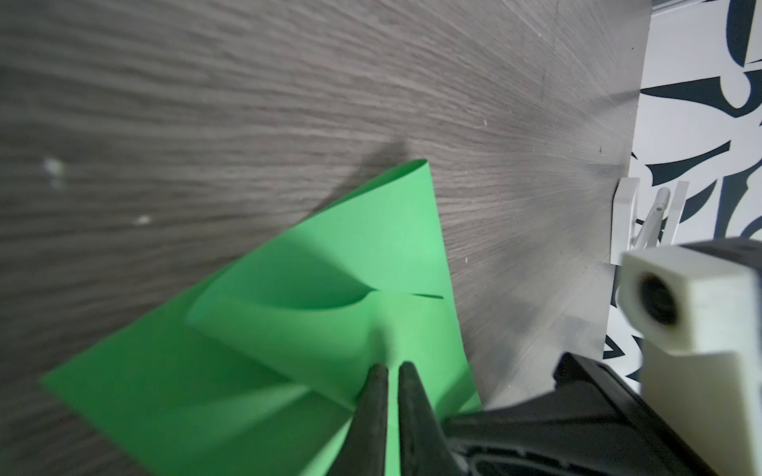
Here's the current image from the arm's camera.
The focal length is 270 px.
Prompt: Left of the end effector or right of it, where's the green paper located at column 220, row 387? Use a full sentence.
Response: To grasp the green paper located at column 220, row 387, the jaws have to slide left.

